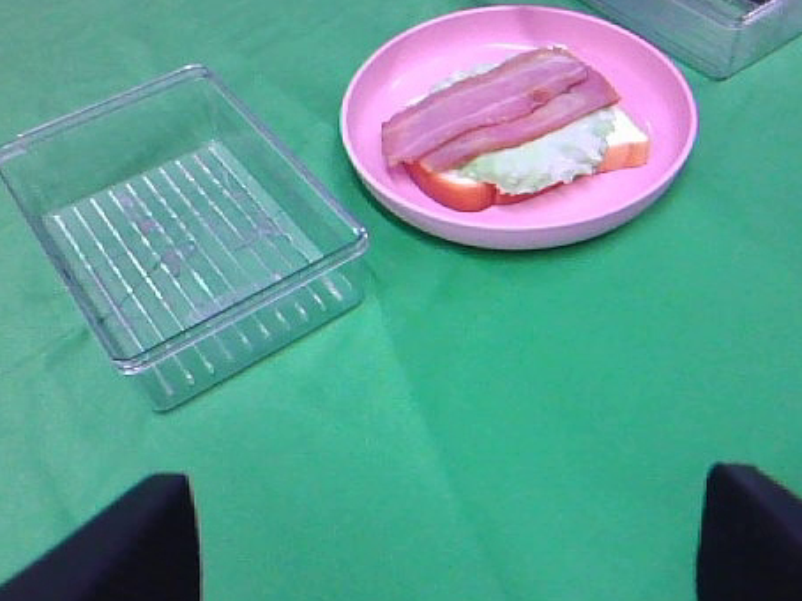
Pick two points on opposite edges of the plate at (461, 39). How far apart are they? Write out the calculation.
Physical span ≈ 20.8 cm
Edges: (341, 127), (696, 127)
Span in pixels = 696 − 341 = 355 px
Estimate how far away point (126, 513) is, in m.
0.102
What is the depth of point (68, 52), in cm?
63.1
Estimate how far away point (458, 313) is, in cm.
46.1
